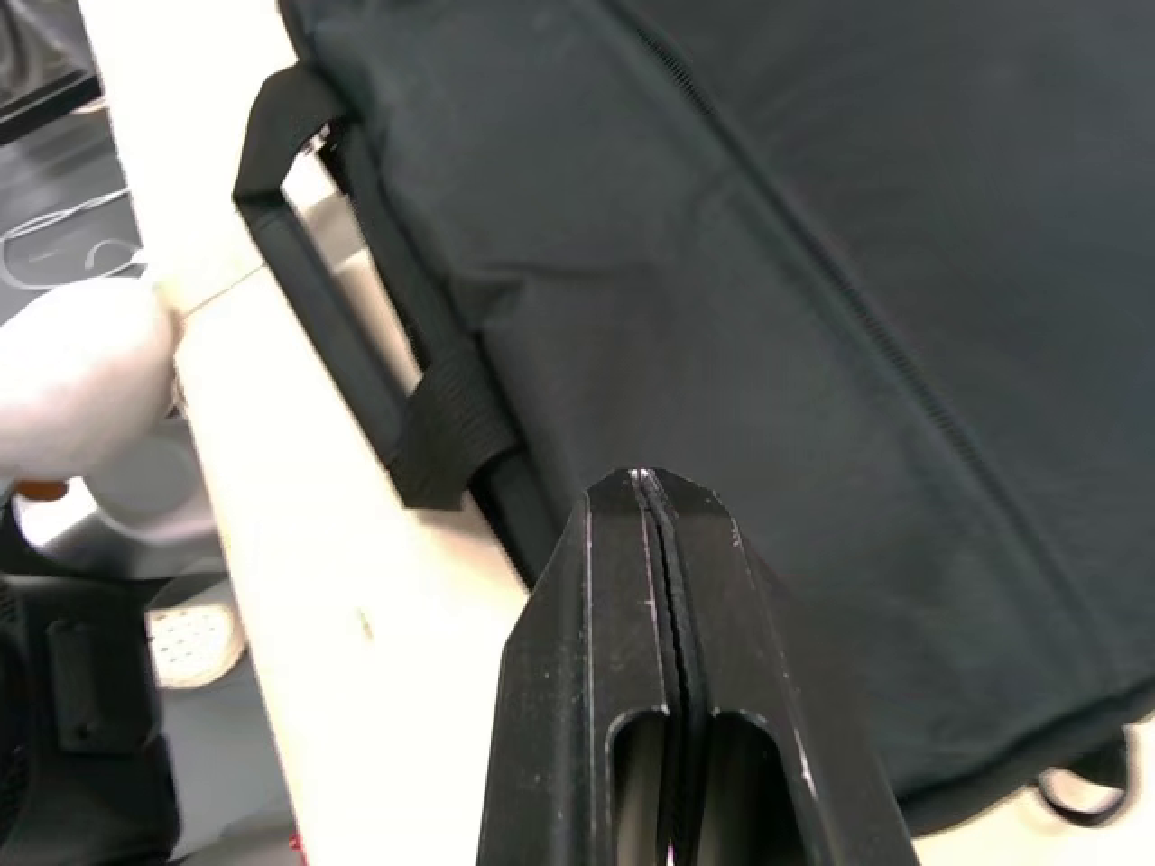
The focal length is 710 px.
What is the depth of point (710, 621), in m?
0.06
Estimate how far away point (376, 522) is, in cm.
22.0
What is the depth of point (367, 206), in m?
0.24
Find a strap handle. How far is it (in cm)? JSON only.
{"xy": [435, 437], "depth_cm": 20.1}
